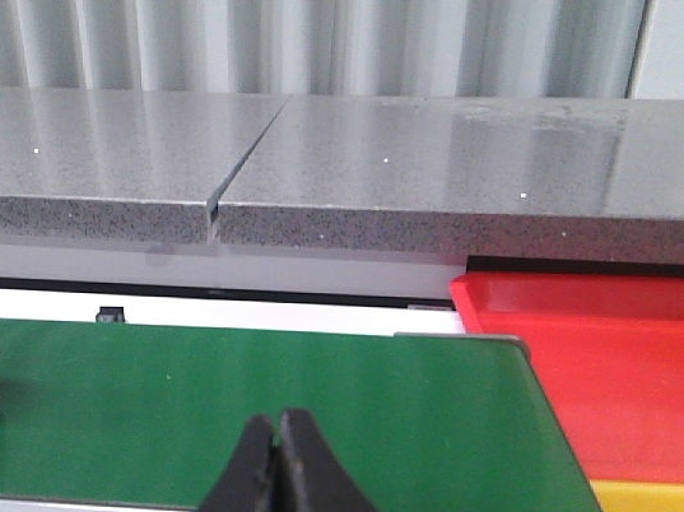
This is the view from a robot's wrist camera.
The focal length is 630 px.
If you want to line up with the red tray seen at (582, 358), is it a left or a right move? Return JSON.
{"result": "right"}
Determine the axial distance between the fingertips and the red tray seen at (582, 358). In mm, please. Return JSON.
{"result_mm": 342}
